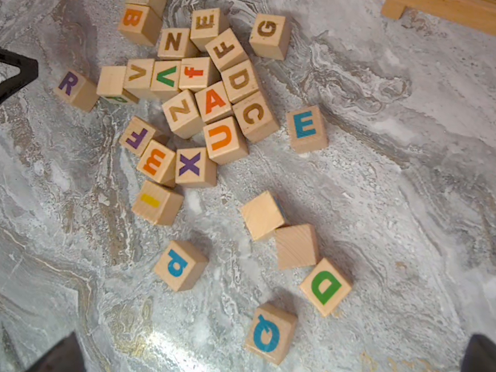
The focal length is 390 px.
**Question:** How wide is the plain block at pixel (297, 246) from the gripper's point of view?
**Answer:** 3.3 cm

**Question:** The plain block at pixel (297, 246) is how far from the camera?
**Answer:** 30.5 cm

